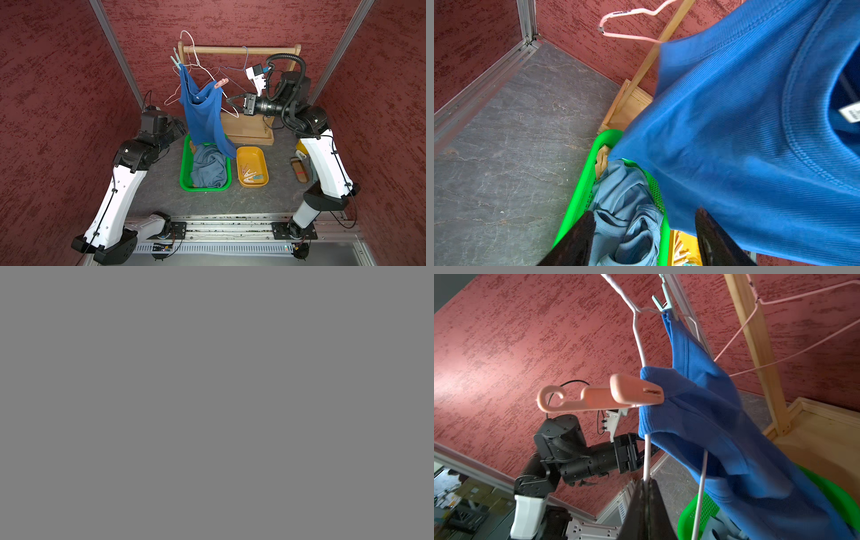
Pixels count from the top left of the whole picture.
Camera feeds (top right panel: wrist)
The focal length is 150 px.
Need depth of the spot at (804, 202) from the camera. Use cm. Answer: Roughly 12.0 cm from the viewpoint.
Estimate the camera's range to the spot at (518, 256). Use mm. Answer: Maybe 319 mm.
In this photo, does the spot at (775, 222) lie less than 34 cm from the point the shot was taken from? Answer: Yep.
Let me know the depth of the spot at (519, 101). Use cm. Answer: Roughly 42.7 cm from the viewpoint.
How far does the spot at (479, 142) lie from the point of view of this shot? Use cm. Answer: It's roughly 35.4 cm from the lens.
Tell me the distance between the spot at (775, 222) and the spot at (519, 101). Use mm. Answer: Straight line: 582 mm.
